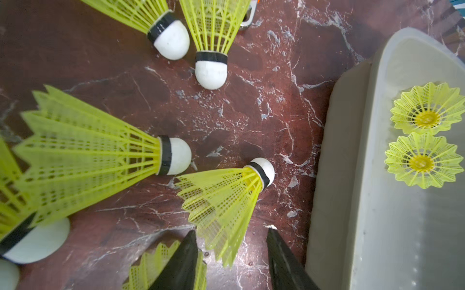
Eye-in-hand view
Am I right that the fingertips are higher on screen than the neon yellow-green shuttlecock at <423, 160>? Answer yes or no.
No
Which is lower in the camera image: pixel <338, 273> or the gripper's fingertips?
Pixel <338, 273>
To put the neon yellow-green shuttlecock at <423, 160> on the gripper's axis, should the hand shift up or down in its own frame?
Down
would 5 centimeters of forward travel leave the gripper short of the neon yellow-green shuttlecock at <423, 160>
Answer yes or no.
Yes
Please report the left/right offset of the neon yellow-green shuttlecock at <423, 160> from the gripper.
Right 26.5 centimeters
